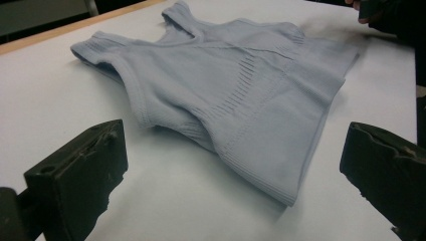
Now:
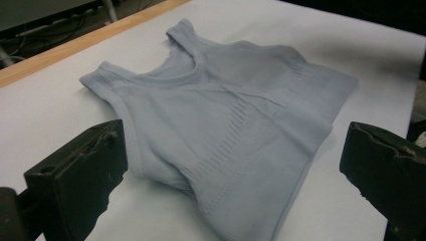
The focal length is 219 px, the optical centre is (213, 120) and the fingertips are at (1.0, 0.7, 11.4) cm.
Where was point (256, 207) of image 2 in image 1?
[278, 150]
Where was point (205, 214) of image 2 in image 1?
[223, 153]
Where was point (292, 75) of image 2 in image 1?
[294, 45]
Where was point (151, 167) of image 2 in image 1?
[157, 110]
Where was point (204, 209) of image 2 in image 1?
[222, 148]
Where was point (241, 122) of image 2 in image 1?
[251, 73]
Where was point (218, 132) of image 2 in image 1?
[227, 82]
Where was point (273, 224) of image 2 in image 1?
[299, 166]
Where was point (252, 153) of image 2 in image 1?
[266, 101]
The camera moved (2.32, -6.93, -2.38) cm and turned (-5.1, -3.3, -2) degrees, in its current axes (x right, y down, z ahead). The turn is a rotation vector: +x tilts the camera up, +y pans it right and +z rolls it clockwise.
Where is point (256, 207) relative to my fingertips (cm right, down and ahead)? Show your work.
Match in image 1: (278, 150)
Lens distortion: small
Corrected for the turn = (278, 150) rotated by (5.1, 3.3, 2) degrees = (291, 133)
Shift in y = 133 - 207 = -74 px
Pixels from centre = 133 - 120 = 13 px
Depth = (focal length × move down - pixels from centre × move ahead) / shift = (219 × (-6.93) - 13 × (-2.38)) / (-74) = (-1517.67 - (-30.94)) / (-74) = -1486.73 / (-74) = 20.1 cm
Right of the camera = (x - centre x) × depth / focal length = (256 - 213) × 20.1 / 219 = 3.9 cm
Down from the camera = (y - centre y) × depth / focal length = (207 - 120) × 20.1 / 219 = 8.0 cm
From the fingertips = (right, down, depth) - fingertips = (3.9, 8.0, 20.1) - (1.0, 0.7, 11.4) = (2.9, 7.3, 8.7) cm
Is that point where the fingertips would close? no
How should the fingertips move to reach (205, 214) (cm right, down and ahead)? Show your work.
Match in image 1: (223, 153)
Lens distortion: small
Corrected for the turn = (223, 153) rotated by (5.1, 3.3, 2) degrees = (235, 134)
Shift in y = 134 - 214 = -80 px
Pixels from centre = 134 - 120 = 14 px
Depth = (focal length × move down - pixels from centre × move ahead) / shift = (219 × (-6.93) - 14 × (-2.38)) / (-80) = (-1517.67 - (-33.32)) / (-80) = -1484.35 / (-80) = 18.6 cm
Right of the camera = (x - centre x) × depth / focal length = (205 - 213) × 18.6 / 219 = -0.7 cm
Down from the camera = (y - centre y) × depth / focal length = (214 - 120) × 18.6 / 219 = 8.0 cm
From the fingertips = (right, down, depth) - fingertips = (-0.7, 8.0, 18.6) - (1.0, 0.7, 11.4) = (-1.7, 7.3, 7.2) cm
Is that point where the fingertips would close? no
